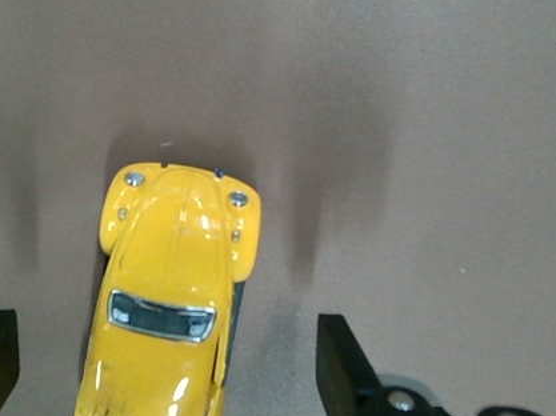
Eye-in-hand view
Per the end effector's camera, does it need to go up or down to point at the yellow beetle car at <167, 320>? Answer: Up.
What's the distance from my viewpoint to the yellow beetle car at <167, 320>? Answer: About 143mm.
